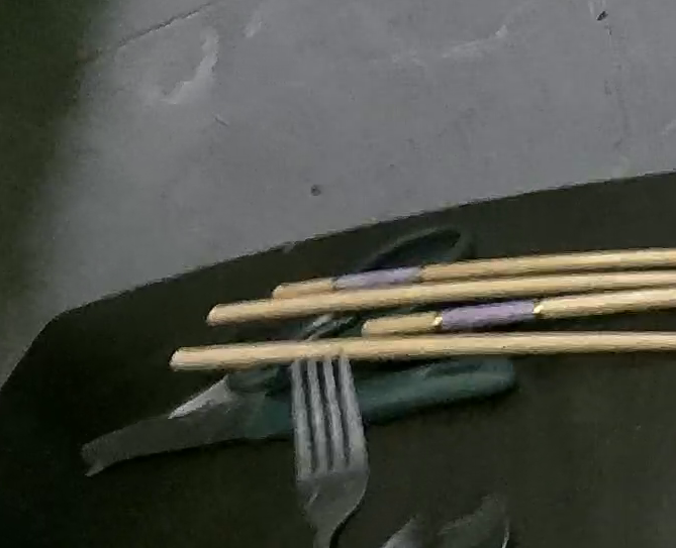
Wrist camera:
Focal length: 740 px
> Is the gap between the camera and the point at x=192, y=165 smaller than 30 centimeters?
No
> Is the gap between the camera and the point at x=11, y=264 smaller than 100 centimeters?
Yes
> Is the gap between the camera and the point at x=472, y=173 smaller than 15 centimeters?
No
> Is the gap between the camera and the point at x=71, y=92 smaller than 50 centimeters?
Yes
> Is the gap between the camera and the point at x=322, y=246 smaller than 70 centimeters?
Yes
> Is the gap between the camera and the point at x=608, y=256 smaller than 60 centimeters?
Yes
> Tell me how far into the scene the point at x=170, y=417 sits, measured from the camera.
30.8 centimeters
